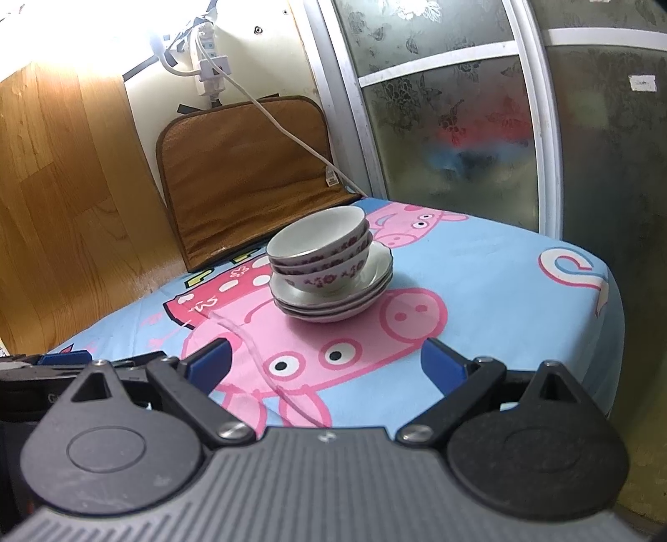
Operator: depth from camera for the spot at column 590, row 271
Use cm. Reply in plain English.
Robot: The picture puts the spot at column 590, row 271 at a depth of 23.4 centimetres.
Operator: Would you say the spot at column 193, row 394 lies more than 20 centimetres from where the camera is?
Robot: No
Operator: dist the spot at column 434, row 458 to the spot at column 450, row 184 (cm)? Reply in plain English.
Robot: The distance of the spot at column 434, row 458 from the spot at column 450, row 184 is about 61.2 centimetres.
Operator: Camera distance of the spot at column 141, row 254 (cm)? Reply in plain English.
Robot: The spot at column 141, row 254 lies at roughly 54.2 centimetres from the camera.
Operator: quick q: the spot at column 175, row 333 under 19 centimetres from the cam?
Robot: No
